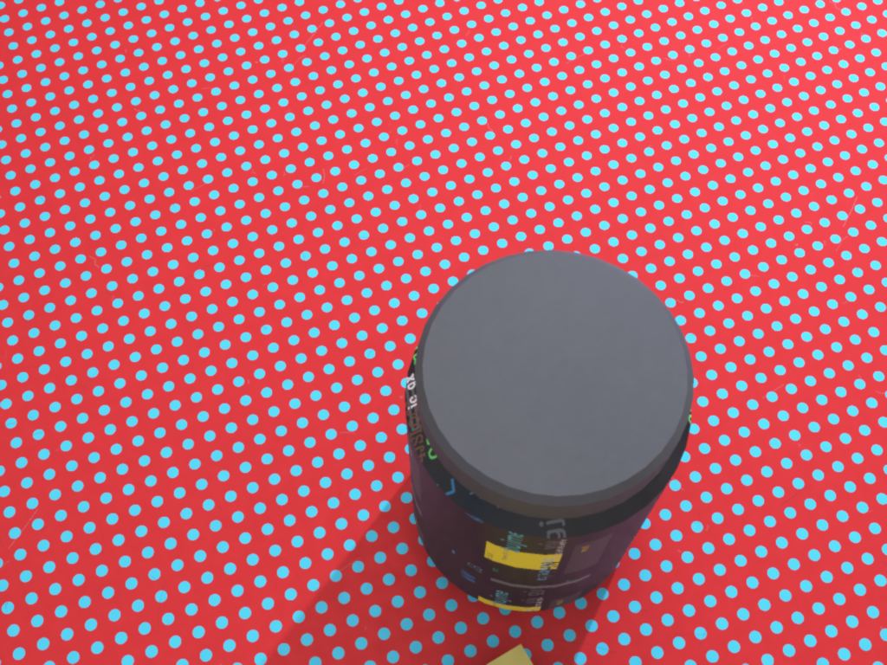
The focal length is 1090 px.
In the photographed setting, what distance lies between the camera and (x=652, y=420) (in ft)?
0.890

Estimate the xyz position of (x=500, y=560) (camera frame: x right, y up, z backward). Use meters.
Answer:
(0.016, -0.064, -0.309)

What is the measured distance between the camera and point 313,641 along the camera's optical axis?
0.365m

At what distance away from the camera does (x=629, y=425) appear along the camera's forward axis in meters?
0.271

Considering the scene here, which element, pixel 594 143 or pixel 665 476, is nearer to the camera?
pixel 665 476

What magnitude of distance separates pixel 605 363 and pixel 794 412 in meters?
0.152

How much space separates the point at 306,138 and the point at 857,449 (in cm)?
24.7

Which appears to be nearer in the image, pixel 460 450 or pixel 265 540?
pixel 460 450

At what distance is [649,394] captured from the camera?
10.79 inches

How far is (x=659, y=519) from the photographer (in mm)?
383

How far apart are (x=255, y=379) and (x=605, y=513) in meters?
0.171

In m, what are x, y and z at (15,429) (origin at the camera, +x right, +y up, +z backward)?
(-0.156, -0.035, -0.397)

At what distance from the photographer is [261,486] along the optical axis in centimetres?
38.8

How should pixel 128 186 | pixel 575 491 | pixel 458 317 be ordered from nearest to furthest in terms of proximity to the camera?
pixel 575 491
pixel 458 317
pixel 128 186

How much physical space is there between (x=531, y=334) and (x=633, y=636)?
138 millimetres

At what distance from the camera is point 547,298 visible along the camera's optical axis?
286 mm

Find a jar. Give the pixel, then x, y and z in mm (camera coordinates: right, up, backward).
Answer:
[543, 425], at (25, -23, -271)

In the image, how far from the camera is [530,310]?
28.4 centimetres
